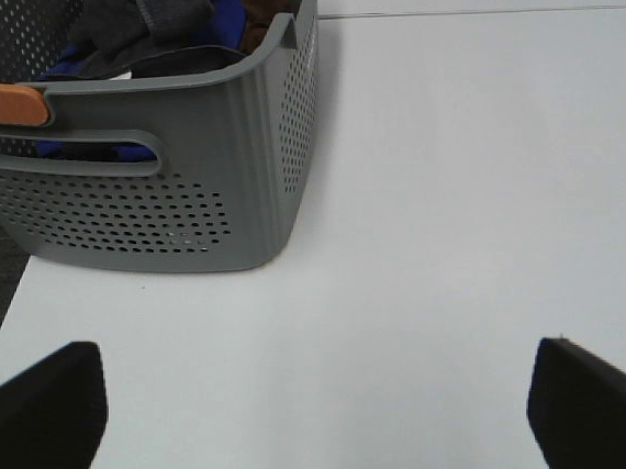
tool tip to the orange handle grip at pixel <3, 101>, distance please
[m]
0.266 meters
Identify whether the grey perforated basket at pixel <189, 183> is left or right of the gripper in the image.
left
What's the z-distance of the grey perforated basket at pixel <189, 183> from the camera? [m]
0.355 meters
